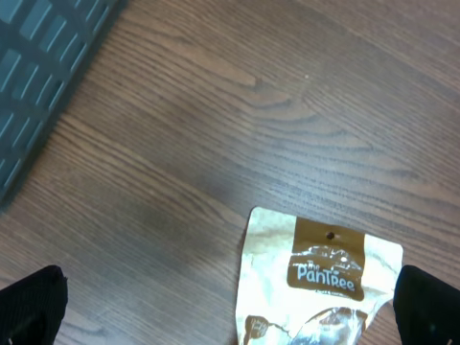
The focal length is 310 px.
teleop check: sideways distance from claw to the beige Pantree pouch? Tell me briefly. From here, 85 millimeters right.
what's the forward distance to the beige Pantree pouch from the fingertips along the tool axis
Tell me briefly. 141 millimeters or so.
